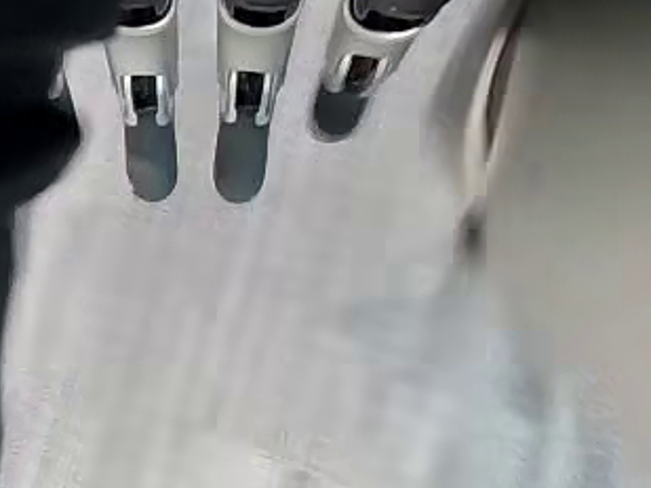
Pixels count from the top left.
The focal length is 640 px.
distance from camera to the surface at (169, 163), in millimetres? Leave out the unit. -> 157
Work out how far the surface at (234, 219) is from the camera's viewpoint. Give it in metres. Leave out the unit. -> 0.622
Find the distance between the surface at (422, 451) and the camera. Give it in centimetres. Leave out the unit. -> 56.1
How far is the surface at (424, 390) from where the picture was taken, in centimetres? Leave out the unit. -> 56.6
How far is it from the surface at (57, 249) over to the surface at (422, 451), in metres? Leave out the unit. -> 0.416
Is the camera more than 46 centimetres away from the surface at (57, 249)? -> yes
